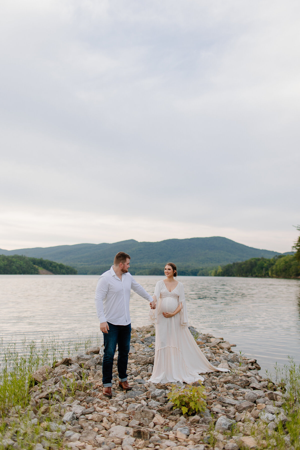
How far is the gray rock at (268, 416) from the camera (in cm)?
572.7
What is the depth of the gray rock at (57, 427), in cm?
544.5
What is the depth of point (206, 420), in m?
5.805
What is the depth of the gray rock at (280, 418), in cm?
555.1
